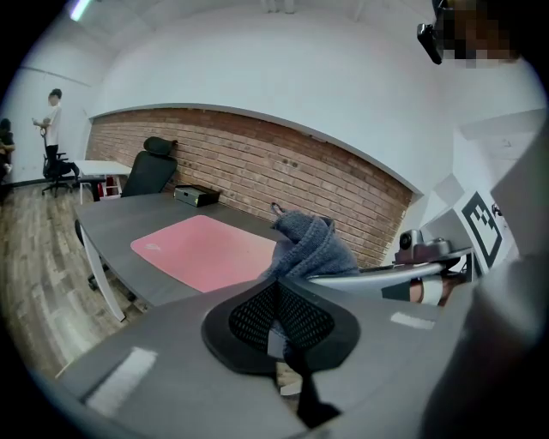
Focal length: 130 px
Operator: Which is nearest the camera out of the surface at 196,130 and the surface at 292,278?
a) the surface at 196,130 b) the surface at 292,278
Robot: b)
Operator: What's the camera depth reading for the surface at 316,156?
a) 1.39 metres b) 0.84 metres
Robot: b)
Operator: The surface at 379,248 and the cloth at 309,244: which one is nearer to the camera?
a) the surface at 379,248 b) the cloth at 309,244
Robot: b)
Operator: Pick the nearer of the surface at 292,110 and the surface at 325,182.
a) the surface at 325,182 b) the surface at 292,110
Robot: b)
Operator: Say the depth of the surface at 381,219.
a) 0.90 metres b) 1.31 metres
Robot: a)
